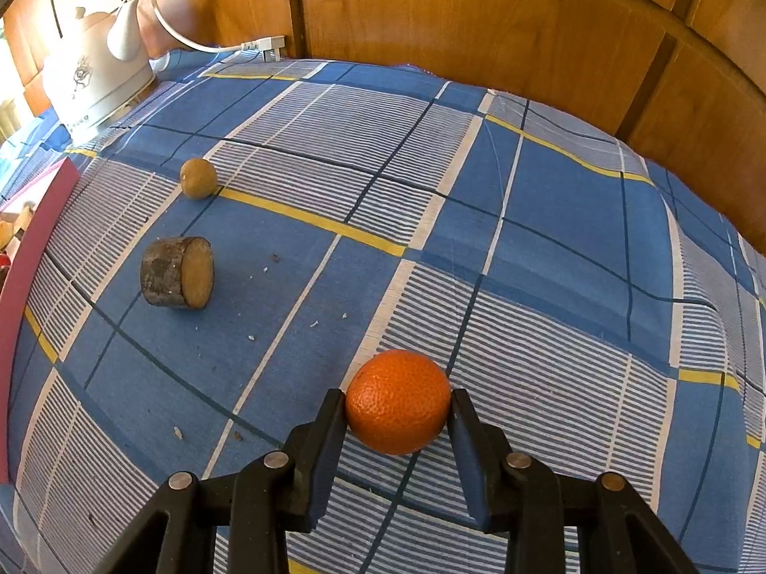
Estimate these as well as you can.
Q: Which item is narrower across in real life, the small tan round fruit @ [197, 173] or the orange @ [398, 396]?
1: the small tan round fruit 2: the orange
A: 1
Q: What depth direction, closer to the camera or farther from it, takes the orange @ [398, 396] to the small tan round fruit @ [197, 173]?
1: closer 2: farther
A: 2
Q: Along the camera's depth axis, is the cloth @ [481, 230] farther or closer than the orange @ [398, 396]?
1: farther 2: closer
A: 1
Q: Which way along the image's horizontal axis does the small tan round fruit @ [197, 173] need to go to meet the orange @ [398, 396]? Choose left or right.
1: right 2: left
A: 1
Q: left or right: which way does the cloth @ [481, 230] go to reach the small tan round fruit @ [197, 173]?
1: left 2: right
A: 1
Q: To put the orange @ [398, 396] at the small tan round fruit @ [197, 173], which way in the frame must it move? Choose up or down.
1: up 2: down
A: 1
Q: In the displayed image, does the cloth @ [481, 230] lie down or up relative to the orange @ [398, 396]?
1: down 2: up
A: 2
